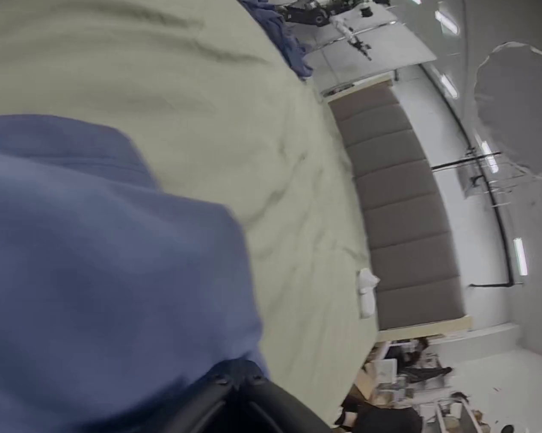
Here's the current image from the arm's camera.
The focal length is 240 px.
Of pixel (282, 303) and pixel (150, 206), the one sitting further away is pixel (282, 303).
Comparing how far pixel (373, 86) and pixel (269, 424) are from the camera, the nearer is pixel (269, 424).
Taking pixel (85, 343) as the reference, pixel (241, 147) is farther away by 13.8 cm.
The camera is separated from pixel (78, 290) by 5.6 cm.
